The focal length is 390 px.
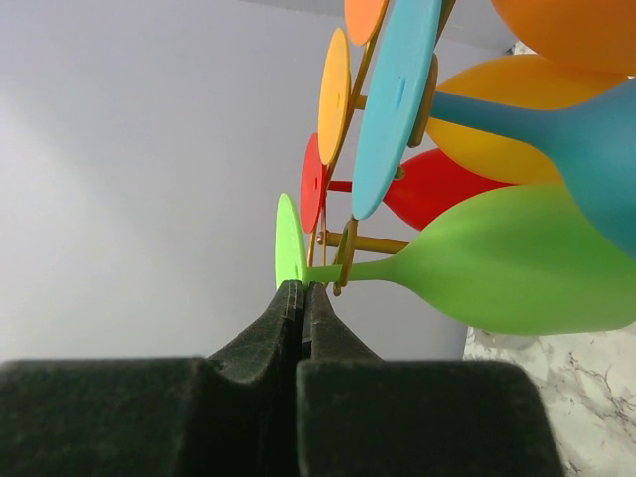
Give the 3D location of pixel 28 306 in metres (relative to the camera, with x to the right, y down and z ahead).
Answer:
(-0.513, 0.114, 0.674)

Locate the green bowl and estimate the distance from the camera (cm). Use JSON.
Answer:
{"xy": [517, 261], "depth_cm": 14.2}

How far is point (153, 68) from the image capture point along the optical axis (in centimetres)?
67.9

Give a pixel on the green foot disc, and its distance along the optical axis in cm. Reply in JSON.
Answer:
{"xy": [288, 243], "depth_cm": 17.3}

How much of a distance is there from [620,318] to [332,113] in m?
0.170

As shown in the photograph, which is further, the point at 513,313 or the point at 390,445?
the point at 513,313

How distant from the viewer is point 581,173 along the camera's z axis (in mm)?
108

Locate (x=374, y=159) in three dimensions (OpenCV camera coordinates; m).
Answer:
(0.015, -0.023, 0.111)

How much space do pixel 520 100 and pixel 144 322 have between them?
2.244ft

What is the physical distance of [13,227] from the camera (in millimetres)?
667

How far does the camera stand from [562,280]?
0.458ft

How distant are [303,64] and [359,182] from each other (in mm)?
660

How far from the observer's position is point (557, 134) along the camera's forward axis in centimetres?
10.9

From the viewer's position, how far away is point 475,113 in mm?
107

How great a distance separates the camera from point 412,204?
0.948ft

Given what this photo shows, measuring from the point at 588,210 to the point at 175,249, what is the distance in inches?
26.53

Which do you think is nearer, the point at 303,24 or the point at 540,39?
the point at 540,39

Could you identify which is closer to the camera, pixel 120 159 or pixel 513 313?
pixel 513 313

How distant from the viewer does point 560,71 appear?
7.92 inches
